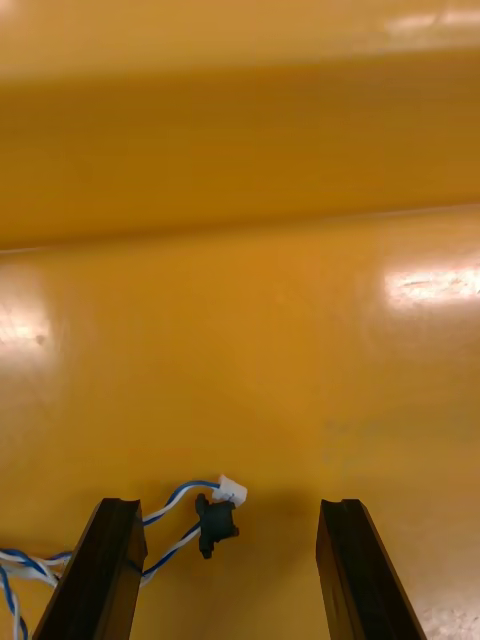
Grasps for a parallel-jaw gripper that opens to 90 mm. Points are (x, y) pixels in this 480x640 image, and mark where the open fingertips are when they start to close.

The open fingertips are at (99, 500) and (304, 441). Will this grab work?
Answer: No

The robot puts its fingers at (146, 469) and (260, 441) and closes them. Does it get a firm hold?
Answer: No

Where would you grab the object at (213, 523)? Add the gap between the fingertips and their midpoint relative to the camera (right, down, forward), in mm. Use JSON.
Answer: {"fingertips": [[177, 535], [262, 514]], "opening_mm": 24, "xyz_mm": [-3, 58, 110]}

